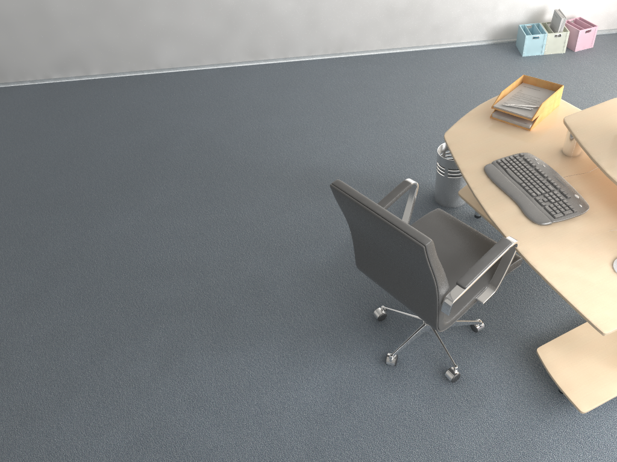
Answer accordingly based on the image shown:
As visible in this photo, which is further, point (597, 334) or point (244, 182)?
point (244, 182)

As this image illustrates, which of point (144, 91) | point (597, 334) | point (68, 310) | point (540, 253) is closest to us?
point (540, 253)

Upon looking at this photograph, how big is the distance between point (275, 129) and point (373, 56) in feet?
4.81

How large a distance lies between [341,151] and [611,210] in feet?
7.04

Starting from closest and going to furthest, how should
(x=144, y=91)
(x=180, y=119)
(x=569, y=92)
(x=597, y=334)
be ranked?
1. (x=597, y=334)
2. (x=569, y=92)
3. (x=180, y=119)
4. (x=144, y=91)

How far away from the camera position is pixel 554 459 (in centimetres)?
221

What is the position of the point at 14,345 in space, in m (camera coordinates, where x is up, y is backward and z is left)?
(-0.64, -2.99, 1.64)

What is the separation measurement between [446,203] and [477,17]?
2448mm

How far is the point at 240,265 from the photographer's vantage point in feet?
10.7

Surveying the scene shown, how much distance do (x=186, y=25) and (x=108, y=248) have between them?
8.62 ft

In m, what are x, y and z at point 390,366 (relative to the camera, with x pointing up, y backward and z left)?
(-0.67, -2.62, -0.40)

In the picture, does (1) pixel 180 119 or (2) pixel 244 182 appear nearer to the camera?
(2) pixel 244 182

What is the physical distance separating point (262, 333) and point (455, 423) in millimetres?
1067

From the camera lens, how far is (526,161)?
247 cm

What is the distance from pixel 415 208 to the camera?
11.3 feet

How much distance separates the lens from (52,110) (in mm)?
5078

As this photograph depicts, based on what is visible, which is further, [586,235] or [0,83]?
[0,83]

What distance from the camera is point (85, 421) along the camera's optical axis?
8.48ft

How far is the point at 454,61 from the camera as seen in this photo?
490 centimetres

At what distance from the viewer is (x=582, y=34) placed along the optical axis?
4678 millimetres

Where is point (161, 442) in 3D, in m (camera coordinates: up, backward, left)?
(-0.98, -2.46, 0.68)

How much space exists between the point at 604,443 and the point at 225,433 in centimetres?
163

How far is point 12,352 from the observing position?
9.70 feet
